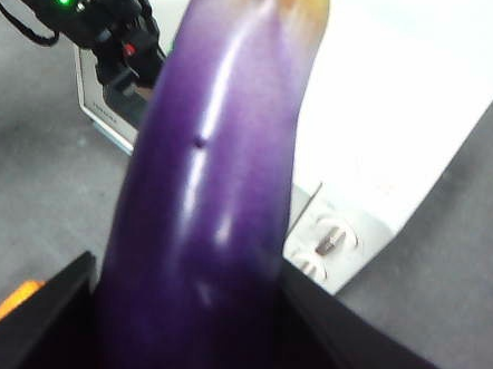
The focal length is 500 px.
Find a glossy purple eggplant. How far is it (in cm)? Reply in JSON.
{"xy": [222, 168], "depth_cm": 9.9}
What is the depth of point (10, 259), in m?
0.530
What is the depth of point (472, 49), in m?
0.731
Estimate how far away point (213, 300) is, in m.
0.095
